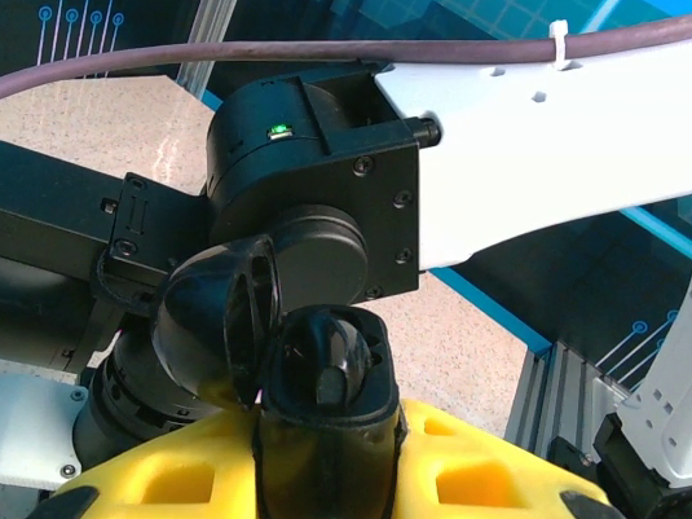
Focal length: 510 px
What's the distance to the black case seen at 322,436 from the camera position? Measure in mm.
65 mm.
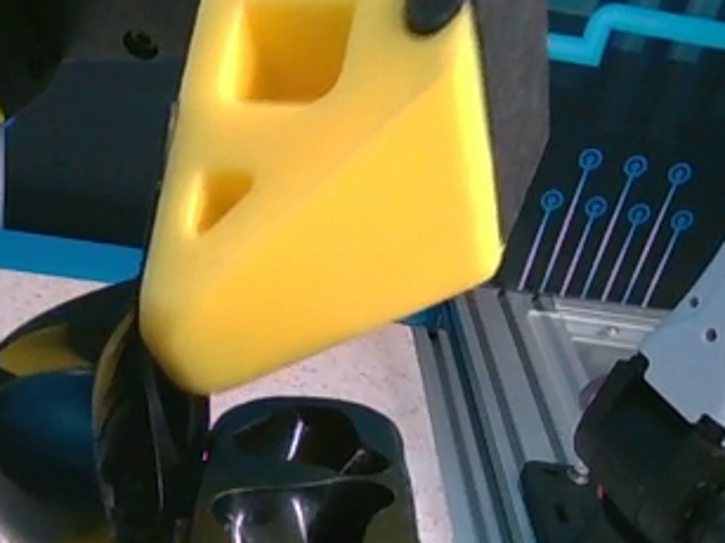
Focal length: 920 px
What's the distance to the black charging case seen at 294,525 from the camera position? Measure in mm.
78 mm.
